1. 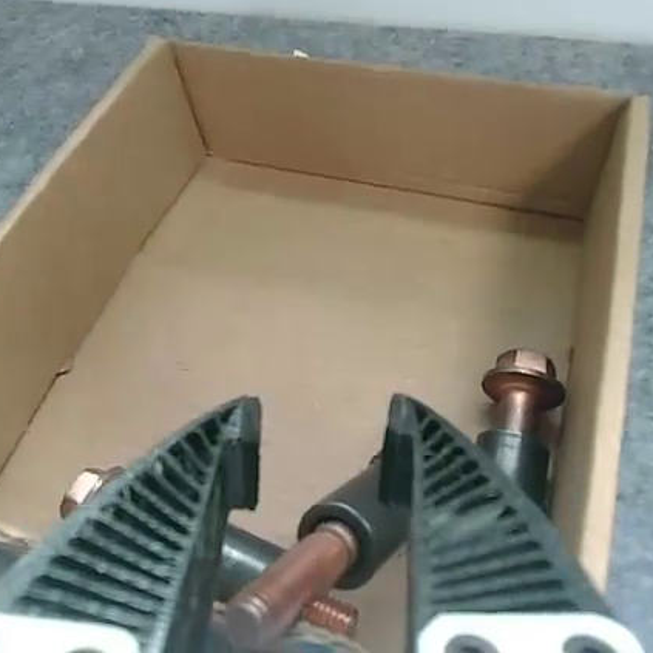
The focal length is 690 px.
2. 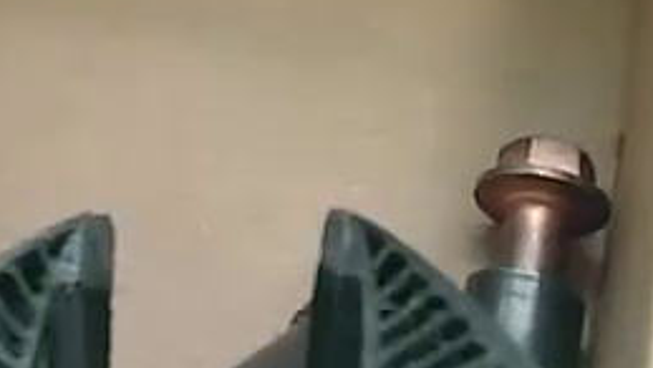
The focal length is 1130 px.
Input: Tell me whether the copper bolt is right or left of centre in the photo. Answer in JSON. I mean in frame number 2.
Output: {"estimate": "right"}
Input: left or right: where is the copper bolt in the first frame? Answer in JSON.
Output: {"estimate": "right"}
